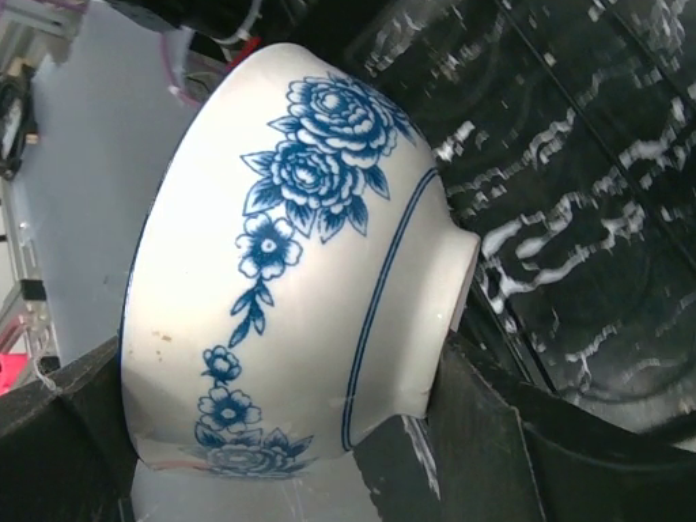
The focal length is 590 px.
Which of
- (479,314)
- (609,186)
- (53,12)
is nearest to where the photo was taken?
(609,186)

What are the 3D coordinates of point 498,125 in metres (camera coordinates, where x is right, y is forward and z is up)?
(0.083, 0.335, 0.076)

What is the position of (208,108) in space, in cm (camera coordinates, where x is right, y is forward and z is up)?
(-2.7, 11.2, 2.9)

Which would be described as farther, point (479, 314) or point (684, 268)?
point (479, 314)

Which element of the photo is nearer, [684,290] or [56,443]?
[56,443]

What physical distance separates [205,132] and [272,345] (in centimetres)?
4.2

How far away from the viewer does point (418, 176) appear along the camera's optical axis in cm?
12.5

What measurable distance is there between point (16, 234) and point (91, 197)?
229mm

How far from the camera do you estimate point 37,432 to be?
0.259 feet

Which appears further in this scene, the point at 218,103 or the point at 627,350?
the point at 627,350

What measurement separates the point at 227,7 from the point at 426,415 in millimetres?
398

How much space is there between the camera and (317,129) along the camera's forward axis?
0.375ft

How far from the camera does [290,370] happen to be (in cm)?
10.9

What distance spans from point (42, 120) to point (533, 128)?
0.688 meters

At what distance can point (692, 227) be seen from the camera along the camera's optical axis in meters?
0.270

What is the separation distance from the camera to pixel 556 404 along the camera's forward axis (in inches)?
3.74

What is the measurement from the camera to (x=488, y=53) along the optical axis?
13.48 inches

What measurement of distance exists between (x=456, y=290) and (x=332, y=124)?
0.140 ft

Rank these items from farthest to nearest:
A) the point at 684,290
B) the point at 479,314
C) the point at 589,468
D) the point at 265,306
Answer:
1. the point at 479,314
2. the point at 684,290
3. the point at 265,306
4. the point at 589,468

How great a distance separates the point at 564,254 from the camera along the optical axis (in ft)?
1.001

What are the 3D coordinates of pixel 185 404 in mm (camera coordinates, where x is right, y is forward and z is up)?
(-31, 110, -27)

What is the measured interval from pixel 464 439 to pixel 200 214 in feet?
0.202

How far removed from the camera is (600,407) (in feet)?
0.947
